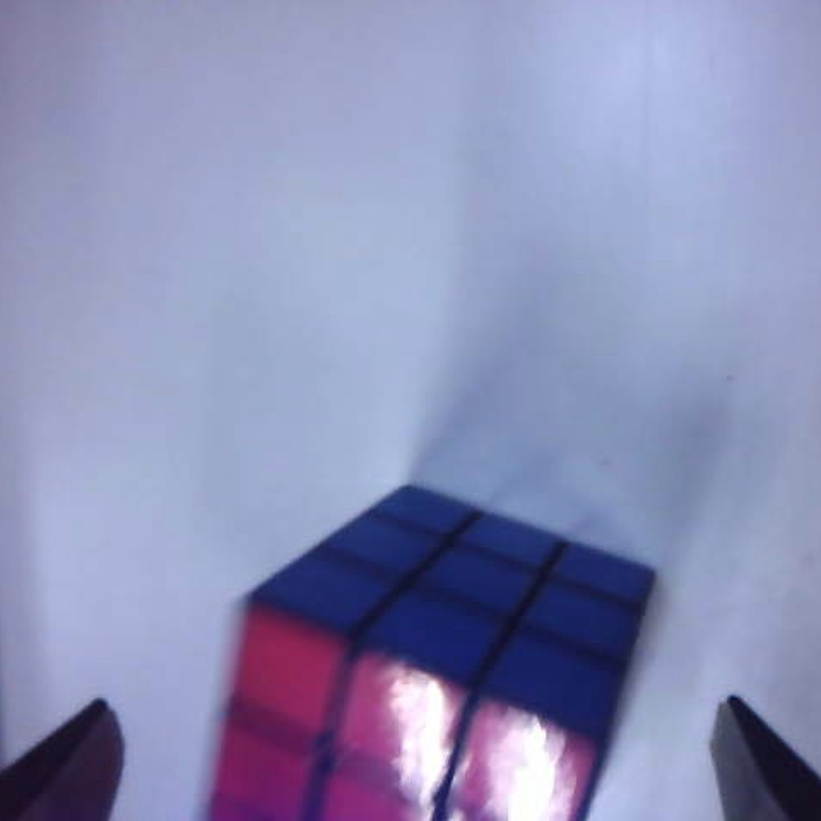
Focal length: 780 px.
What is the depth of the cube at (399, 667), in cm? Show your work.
Actual span ≈ 5.7 cm
Edge pixels: (239, 639), (616, 707)
Apparent span = sqrt((616 - 239)^2 + (707 - 639)^2) = 383 px
Depth = focal length * actual span / apparent span = 780 * 5.7 / 383 = 11.6 cm
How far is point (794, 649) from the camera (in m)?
0.151
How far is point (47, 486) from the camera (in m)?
0.207
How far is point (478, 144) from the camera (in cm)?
15.4
